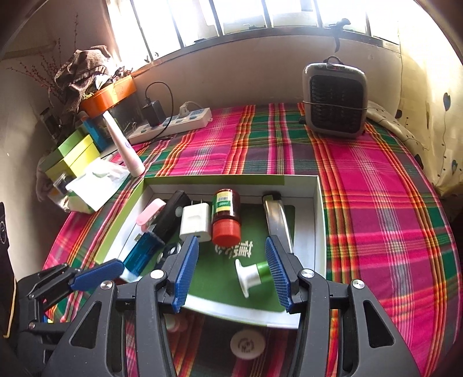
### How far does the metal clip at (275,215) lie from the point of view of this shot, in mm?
Around 182 millimeters.

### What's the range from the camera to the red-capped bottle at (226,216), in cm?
About 17.3 centimeters from the camera.

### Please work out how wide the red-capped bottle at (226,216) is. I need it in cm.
Close to 2.7 centimeters.

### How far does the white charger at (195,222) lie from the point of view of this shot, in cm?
It's 18.8 centimeters away.

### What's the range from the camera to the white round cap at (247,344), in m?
Roughly 0.100 meters from the viewpoint.

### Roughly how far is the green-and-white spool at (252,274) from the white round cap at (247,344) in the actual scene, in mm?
Straight line: 59 millimeters.

